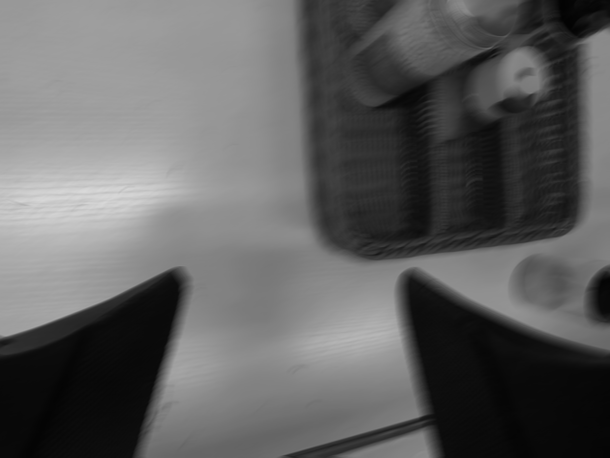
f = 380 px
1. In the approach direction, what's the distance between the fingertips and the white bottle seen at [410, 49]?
17.6 cm
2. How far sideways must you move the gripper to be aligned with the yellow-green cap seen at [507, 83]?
right 15.7 cm
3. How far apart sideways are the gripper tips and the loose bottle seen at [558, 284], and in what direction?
right 27.8 cm
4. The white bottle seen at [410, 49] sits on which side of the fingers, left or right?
right
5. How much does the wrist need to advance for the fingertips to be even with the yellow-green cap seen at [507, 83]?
18.2 cm
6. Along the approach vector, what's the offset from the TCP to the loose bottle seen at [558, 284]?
13.1 cm
